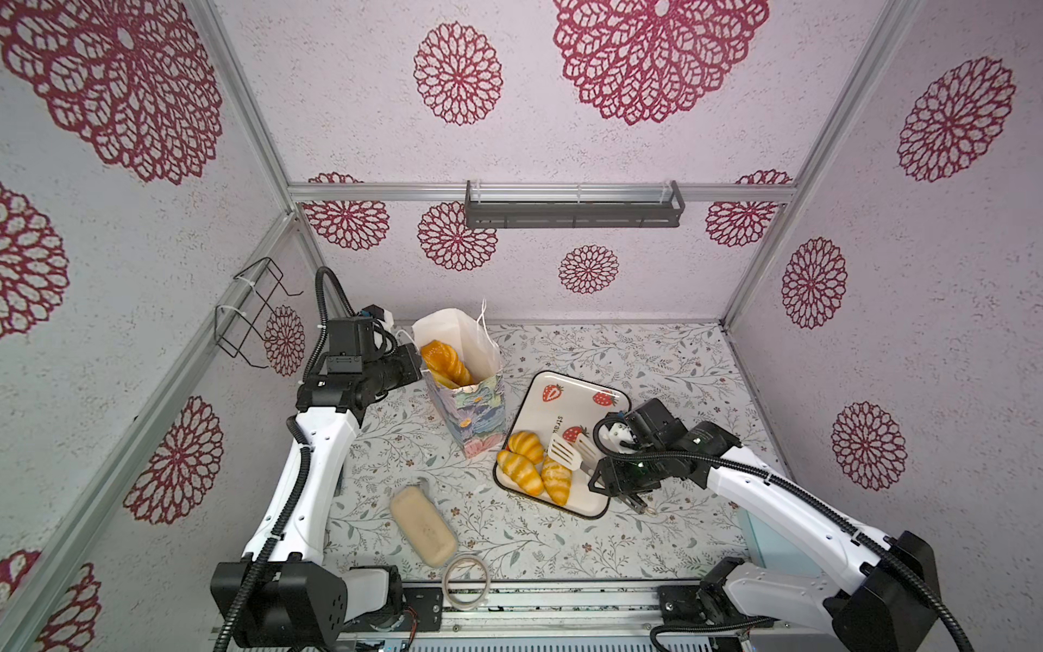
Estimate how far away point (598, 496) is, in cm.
89.2
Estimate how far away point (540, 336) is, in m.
1.210
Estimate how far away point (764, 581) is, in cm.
59.3
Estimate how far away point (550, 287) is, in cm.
119.4
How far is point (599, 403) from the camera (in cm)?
105.5
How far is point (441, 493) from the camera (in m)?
0.909
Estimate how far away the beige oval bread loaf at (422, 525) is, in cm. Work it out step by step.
True size ≈ 18.5 cm
Opposite edges: (395, 490), (449, 560)
Apparent size = √((449 - 395)² + (560 - 490)²) = 88 px
Focal length ≈ 400 px
Distance = focal length · true size / apparent size = 400 · 18.5 / 88 = 84.1 cm
